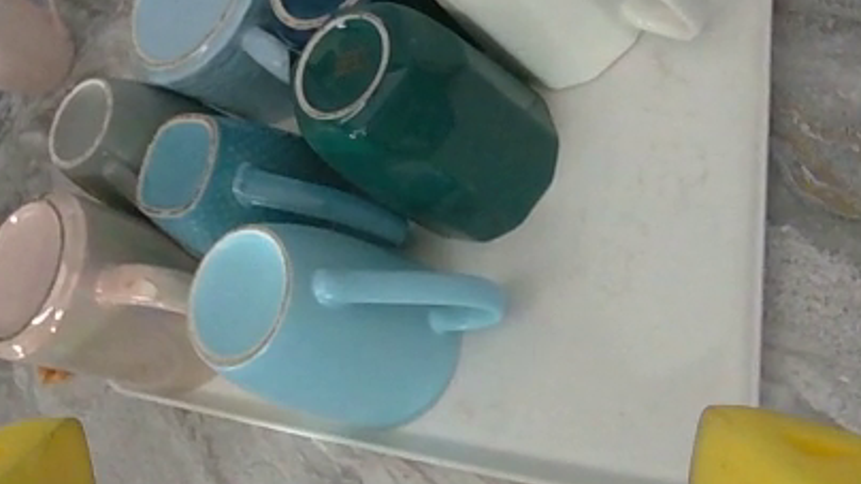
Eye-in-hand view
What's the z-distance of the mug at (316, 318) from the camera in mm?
317 millimetres
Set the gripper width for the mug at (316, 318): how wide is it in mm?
74 millimetres
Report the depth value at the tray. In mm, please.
347 millimetres
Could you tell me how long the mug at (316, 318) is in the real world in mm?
121 millimetres
